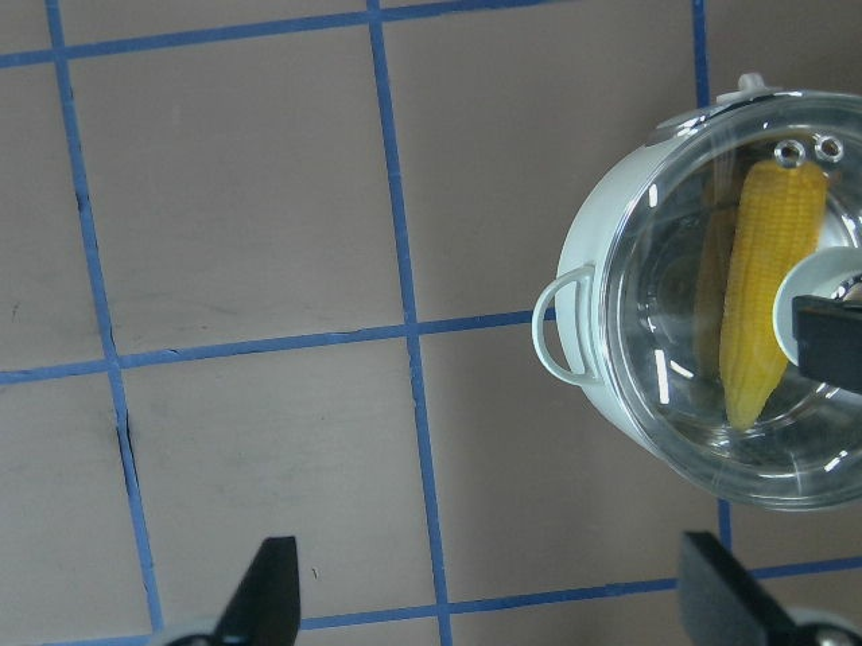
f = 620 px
How much more forward travel do the fingers need to be level with the pot seen at [624, 326]? I need it in centimetres. Roughly 21.0 cm.
Say whether the corn seen at [783, 201] is less than 10 cm from the pincer tips. Reply YES or NO. NO.
Give me the side offset to the pot seen at [624, 326], measured from the fingertips. I need it in centimetres. Right by 9.9 cm.
